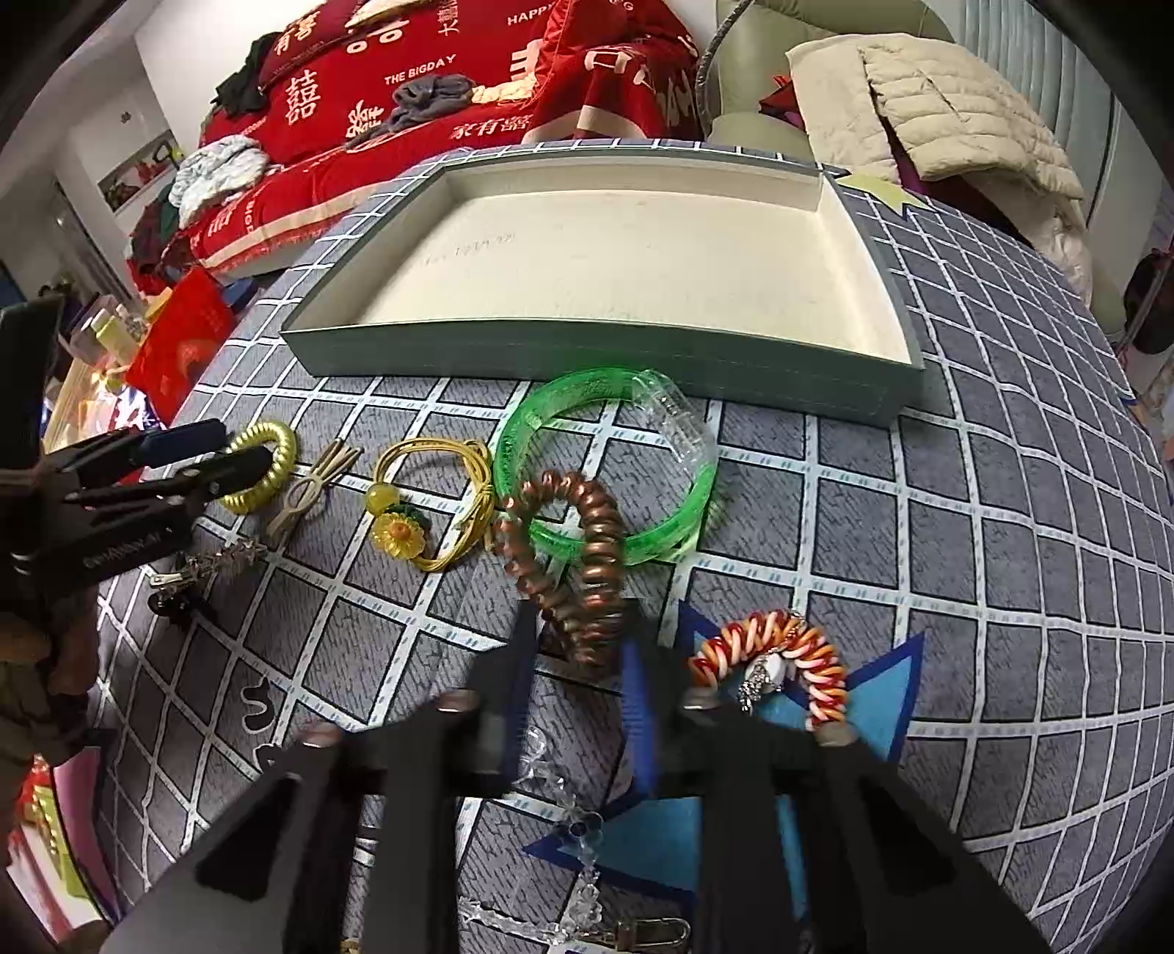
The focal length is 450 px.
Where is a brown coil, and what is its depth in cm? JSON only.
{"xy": [588, 621], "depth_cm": 11.3}
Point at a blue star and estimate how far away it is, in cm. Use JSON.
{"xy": [650, 853], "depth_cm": 9.7}
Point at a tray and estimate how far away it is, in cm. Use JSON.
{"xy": [727, 273], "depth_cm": 20.5}
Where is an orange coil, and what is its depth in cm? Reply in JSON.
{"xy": [776, 630], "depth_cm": 11.3}
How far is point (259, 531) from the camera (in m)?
0.170
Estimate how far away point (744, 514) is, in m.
0.144
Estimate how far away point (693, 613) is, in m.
0.130
